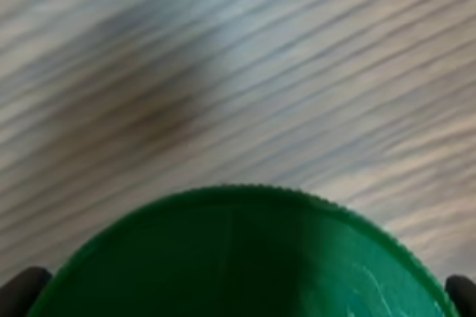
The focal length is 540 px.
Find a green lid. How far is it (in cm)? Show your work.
Position in the image: (244, 301)
Opposite edges: (40, 297), (446, 297)
Span in pixels = 446 - 40 = 406 px
True span ≈ 5.4 cm
Depth = focal length · true span / span in pixels = 540 · 5.4 / 406 = 7.2 cm
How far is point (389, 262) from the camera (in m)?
0.074
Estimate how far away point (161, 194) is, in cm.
22.0
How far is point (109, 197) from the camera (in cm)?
21.7
